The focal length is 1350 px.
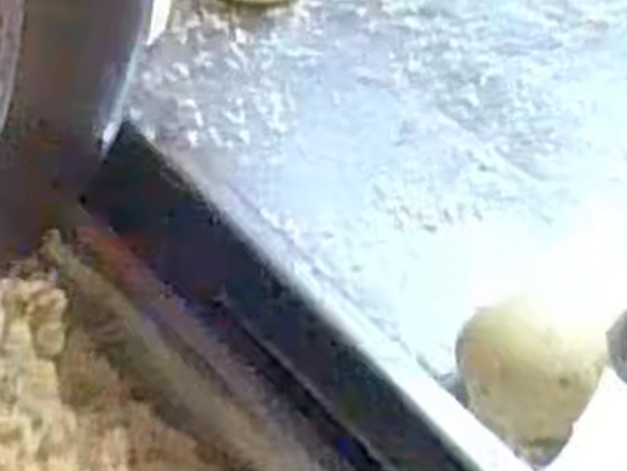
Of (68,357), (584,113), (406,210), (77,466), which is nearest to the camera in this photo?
(77,466)

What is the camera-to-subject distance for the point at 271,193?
1.732 feet

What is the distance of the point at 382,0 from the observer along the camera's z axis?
643 millimetres

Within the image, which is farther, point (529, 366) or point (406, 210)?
point (406, 210)

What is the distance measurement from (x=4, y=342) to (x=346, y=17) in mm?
253

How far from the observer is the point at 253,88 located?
22.86 inches

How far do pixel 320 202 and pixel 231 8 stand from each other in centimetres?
14.1

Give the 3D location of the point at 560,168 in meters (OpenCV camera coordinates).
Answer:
(0.102, -0.028, 0.563)

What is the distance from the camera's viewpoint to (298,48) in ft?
1.992

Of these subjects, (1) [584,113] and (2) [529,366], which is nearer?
(2) [529,366]

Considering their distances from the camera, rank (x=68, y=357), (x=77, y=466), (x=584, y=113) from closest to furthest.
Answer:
(x=77, y=466), (x=68, y=357), (x=584, y=113)

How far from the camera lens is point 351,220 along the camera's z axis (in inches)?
20.51

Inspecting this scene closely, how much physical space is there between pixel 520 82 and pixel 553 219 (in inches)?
3.41

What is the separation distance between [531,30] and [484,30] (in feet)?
0.074

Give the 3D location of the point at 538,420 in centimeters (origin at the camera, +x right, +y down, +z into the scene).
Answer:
(7.2, 5.9, 44.0)

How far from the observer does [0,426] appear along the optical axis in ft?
1.364

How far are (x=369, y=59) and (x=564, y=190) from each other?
0.360 ft

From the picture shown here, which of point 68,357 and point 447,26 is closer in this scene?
point 68,357

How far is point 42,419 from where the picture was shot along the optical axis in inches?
16.88

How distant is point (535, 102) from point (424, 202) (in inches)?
3.54

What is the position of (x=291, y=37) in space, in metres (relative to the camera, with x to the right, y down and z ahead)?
(-0.010, -0.090, 0.613)

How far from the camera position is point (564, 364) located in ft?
1.441

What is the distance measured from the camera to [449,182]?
1.799 feet
